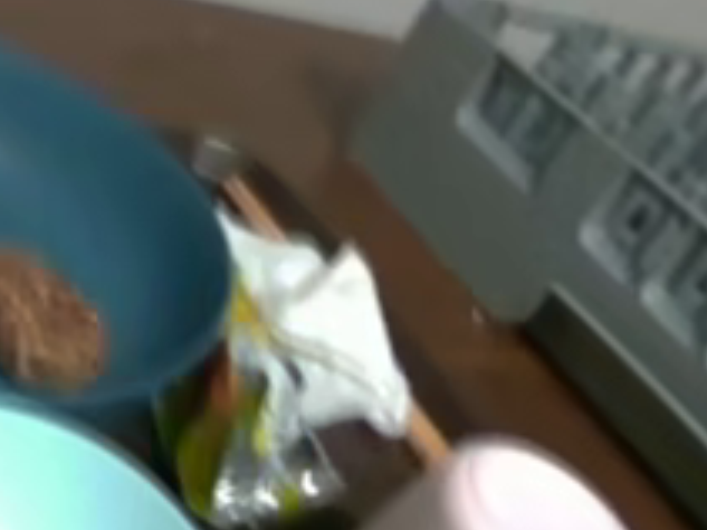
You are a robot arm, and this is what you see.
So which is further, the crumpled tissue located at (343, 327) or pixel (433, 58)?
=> pixel (433, 58)
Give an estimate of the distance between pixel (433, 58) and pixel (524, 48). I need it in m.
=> approximately 0.141m
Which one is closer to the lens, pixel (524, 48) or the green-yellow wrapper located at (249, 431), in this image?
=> the green-yellow wrapper located at (249, 431)
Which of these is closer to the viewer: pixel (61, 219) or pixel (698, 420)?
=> pixel (61, 219)
